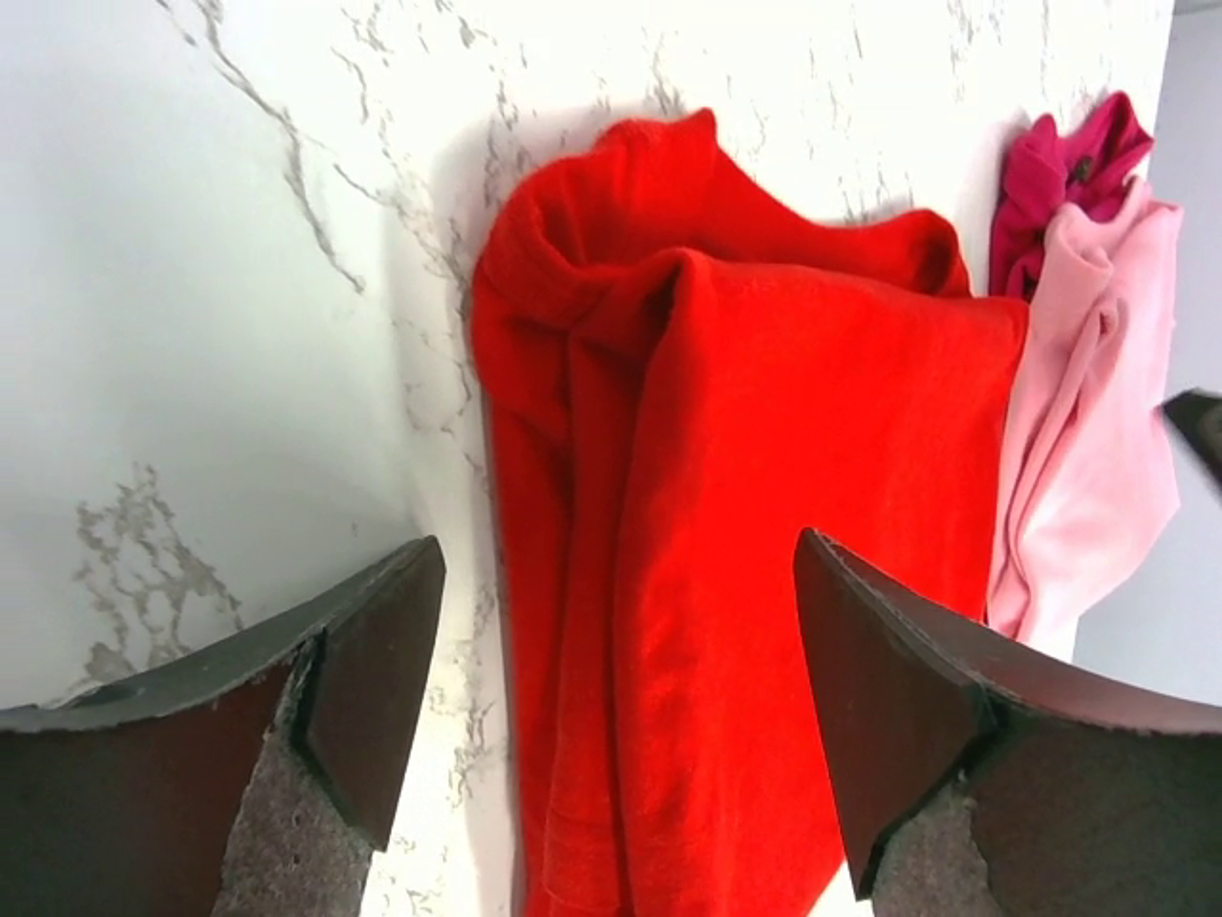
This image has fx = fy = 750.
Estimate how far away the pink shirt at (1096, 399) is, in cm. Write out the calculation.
True size ≈ 22.1 cm
Edges: (1076, 621), (1113, 218)
Size in pixels = √((1113 - 1076)² + (621 - 218)²) = 405 px
Depth = focal length · true size / size in pixels = 750 · 22.1 / 405 = 40.9 cm
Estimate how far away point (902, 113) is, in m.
0.264
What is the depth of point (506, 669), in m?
0.174
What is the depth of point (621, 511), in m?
0.151
